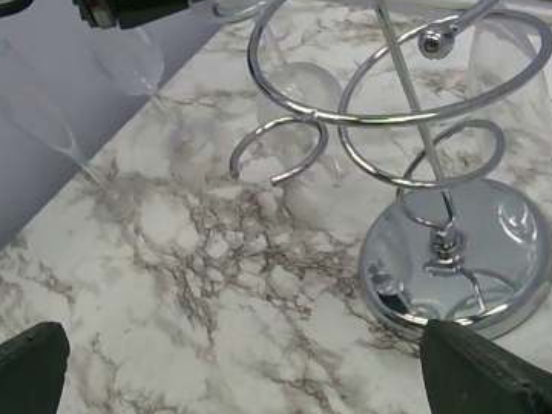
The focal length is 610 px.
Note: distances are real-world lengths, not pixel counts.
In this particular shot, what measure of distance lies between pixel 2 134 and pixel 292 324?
46.8cm

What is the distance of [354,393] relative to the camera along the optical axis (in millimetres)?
435

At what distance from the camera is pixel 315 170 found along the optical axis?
1.969 ft

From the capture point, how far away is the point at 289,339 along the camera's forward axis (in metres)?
0.488

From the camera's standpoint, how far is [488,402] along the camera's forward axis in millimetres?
104

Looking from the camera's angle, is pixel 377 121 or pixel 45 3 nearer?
pixel 377 121

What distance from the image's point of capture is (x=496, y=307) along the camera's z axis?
1.351ft

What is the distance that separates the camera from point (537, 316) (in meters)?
0.415

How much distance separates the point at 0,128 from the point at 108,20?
1.416 ft

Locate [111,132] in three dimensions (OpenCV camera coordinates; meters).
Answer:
(-0.227, -0.101, 0.839)

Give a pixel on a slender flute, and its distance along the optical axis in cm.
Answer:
(37,118), 60.4 cm

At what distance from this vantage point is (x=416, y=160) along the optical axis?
20.97 inches

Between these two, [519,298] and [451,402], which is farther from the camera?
[519,298]

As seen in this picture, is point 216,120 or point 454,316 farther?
point 216,120

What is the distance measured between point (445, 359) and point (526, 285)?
0.315 metres

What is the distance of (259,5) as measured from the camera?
354 millimetres

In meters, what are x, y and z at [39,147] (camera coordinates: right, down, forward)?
(-0.305, -0.075, 0.781)

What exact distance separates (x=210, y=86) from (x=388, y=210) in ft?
1.171
